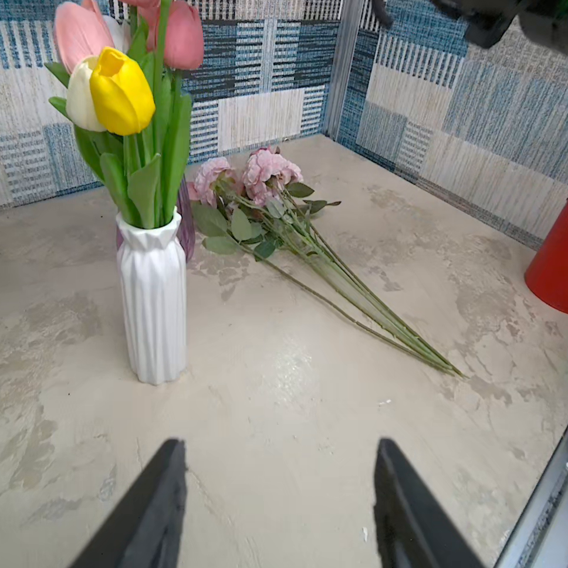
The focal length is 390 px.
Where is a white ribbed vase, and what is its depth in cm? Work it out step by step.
Location: (153, 297)
Edge pixels: (123, 300), (186, 297)
Span in the image = √((186 − 123)² + (300 − 297)²) = 63 px
True span ≈ 5.5 cm
Depth = focal length × true span ÷ span in the image = 390 × 5.5 ÷ 63 = 34.0 cm
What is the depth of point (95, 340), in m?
0.449
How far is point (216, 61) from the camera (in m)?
0.796
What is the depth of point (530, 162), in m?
0.754
